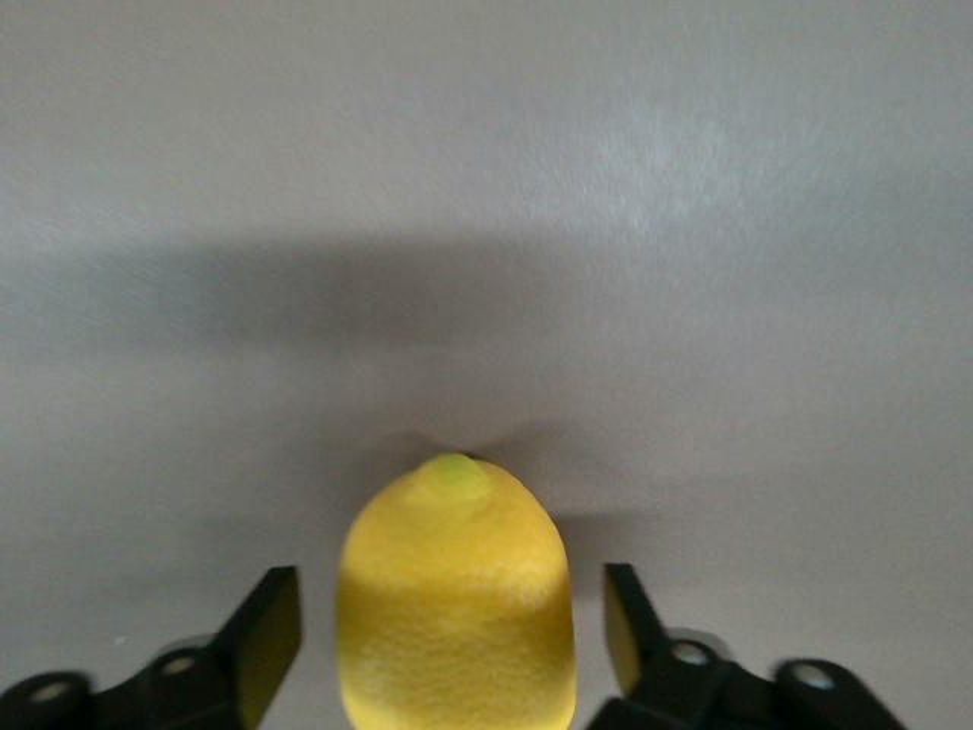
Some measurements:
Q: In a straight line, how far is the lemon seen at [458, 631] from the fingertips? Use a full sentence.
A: The lemon seen at [458, 631] lies roughly 3.9 centimeters from the fingertips.
